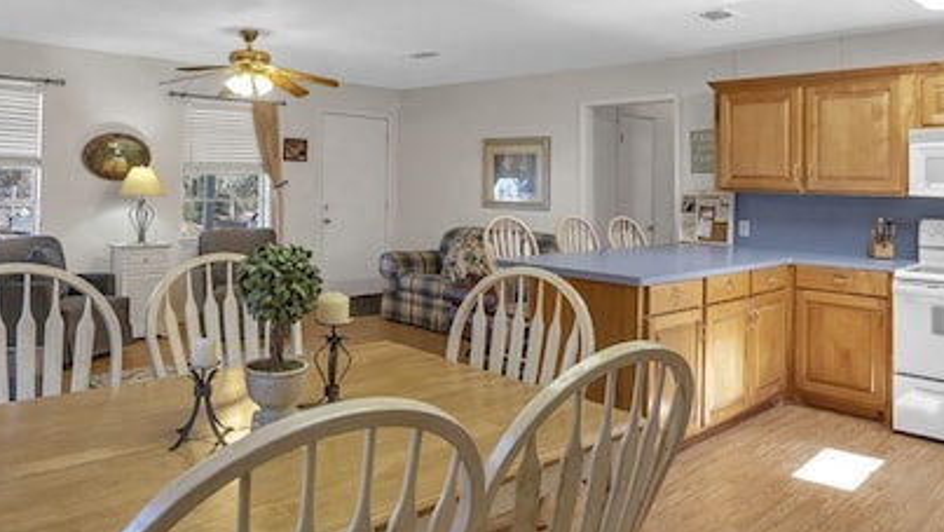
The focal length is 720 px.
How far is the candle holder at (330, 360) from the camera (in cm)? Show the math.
Edges: (327, 330), (340, 399)
Physical size: about 17.2 cm
Size in the image = sqrt((340 - 327)^2 + (399 - 330)^2) = 70 px
Distance from the camera = focal length * physical size / size in the image = 720 * 17.2 / 70 = 176.9 cm
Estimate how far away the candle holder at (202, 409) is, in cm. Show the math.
Edges: (195, 367), (173, 451)
Physical size: about 18.5 cm
Size in the image = sqrt((195 - 173)^2 + (451 - 367)^2) = 87 px
Distance from the camera = focal length * physical size / size in the image = 720 * 18.5 / 87 = 153.1 cm
